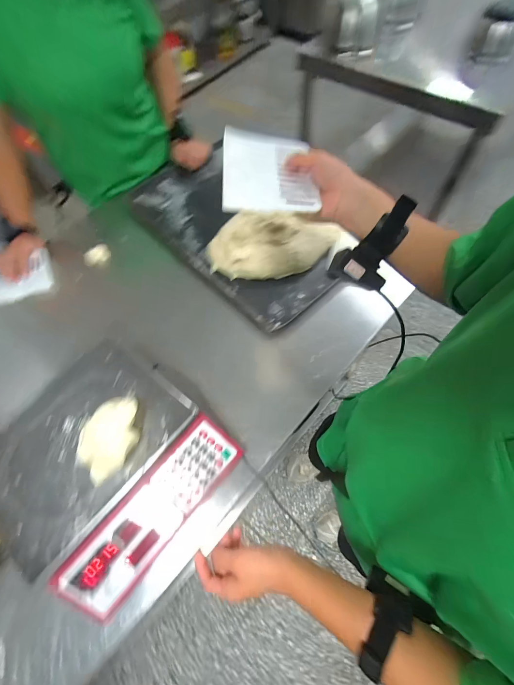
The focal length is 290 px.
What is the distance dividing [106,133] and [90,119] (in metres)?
0.038

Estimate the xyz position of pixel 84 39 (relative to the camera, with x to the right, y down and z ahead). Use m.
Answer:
(-0.395, -0.689, 0.753)

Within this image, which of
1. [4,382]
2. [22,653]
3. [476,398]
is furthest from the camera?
[4,382]

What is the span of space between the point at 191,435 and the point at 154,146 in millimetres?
768

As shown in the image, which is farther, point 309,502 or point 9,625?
point 309,502

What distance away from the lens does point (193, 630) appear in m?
0.942

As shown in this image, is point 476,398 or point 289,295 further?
point 289,295

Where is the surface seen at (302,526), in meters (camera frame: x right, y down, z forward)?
(0.179, 0.725, 1.088)

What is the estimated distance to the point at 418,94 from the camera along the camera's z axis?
1168 mm

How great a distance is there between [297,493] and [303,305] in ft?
2.848

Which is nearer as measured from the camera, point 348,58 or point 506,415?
point 506,415

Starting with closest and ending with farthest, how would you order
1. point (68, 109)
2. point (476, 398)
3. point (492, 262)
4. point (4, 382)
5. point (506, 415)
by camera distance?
1. point (506, 415)
2. point (476, 398)
3. point (492, 262)
4. point (4, 382)
5. point (68, 109)

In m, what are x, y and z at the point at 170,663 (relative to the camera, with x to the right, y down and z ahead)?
(-0.292, 1.094, 0.911)

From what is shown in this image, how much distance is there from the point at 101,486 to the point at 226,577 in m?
0.208

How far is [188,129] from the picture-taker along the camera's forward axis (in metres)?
0.864

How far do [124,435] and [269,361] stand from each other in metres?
0.304

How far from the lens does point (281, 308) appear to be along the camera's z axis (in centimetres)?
64.2

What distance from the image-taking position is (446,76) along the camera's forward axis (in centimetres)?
131.2

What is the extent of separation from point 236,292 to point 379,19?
1.585 meters

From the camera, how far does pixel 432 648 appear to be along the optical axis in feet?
0.768

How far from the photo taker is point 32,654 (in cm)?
38.3

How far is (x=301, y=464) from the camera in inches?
45.42

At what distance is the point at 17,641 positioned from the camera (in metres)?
0.392
